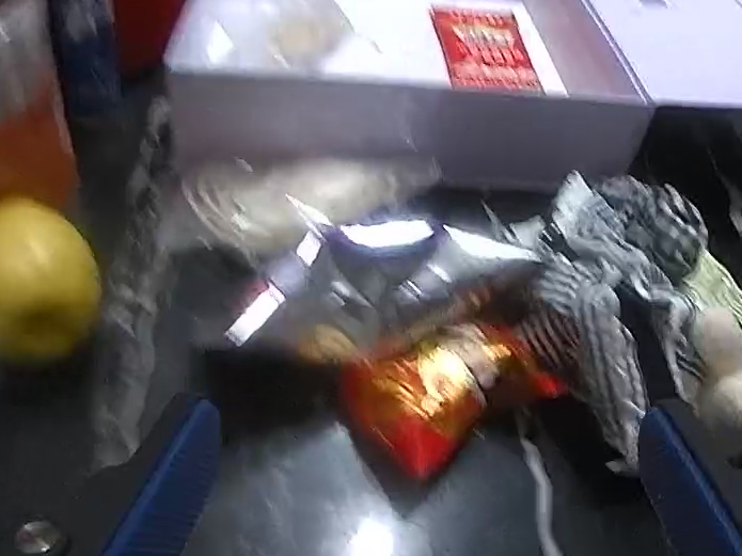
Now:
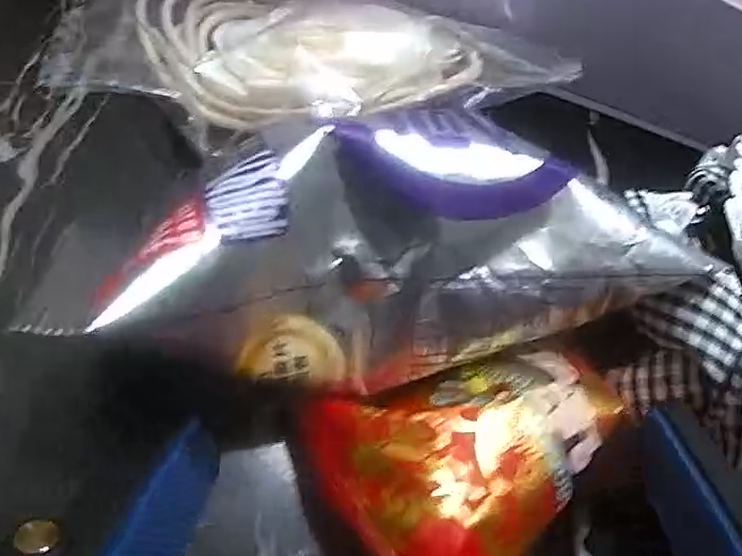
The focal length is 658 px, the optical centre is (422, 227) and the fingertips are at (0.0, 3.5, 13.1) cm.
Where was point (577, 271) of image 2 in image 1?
[465, 279]
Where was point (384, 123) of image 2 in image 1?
[345, 226]
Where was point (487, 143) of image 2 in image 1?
[402, 224]
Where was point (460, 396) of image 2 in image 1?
[417, 354]
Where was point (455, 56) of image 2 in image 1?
[380, 181]
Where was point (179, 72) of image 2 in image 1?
[228, 229]
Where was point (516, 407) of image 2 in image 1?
[445, 354]
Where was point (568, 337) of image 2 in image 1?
[474, 314]
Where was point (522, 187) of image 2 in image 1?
[425, 243]
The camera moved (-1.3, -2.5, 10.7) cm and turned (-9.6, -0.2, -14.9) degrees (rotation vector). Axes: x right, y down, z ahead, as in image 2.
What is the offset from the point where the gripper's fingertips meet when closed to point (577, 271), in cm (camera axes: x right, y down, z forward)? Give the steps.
In image 1: (465, 279)
Lens distortion: small
With the camera's turn undone = (465, 279) rotated by (9.6, 0.2, 14.9) degrees = (467, 179)
Shift in x = 467 - 577 = -110 px
Pixels from centre = 467 - 422 = 45 px
Depth = (focal length * move right - pixels from centre * move ahead) / shift = (658 * (-1.3) - 45 * 10.7) / (-110) = (-855.4 - 481.5) / (-110) = -1336.9 / (-110) = 12.2 cm
Right of the camera = (x - centre x) * depth / focal length = (577 - 422) * 12.2 / 658 = 2.9 cm
Down from the camera = (y - centre y) * depth / focal length = (271 - 227) * 12.2 / 658 = 0.8 cm
From the fingertips = (right, down, depth) - fingertips = (2.9, 0.8, 12.2) - (0.0, 3.5, 13.1) = (2.9, -2.7, -0.9) cm
Would the fingertips close on that exact spot? no
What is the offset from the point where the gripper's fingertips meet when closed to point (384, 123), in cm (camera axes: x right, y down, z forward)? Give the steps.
In image 1: (345, 226)
Lens distortion: too large to triangulate
Estimated depth: about 11.2 cm
Right of the camera = (x - centre x) * depth / focal length = (384 - 422) * 11.2 / 658 = -0.6 cm
Down from the camera = (y - centre y) * depth / focal length = (123 - 227) * 11.2 / 658 = -1.8 cm
From the fingertips = (right, down, depth) - fingertips = (-0.6, -1.8, 11.2) - (0.0, 3.5, 13.1) = (-0.6, -5.3, -1.9) cm
Would the fingertips close on that exact spot? no
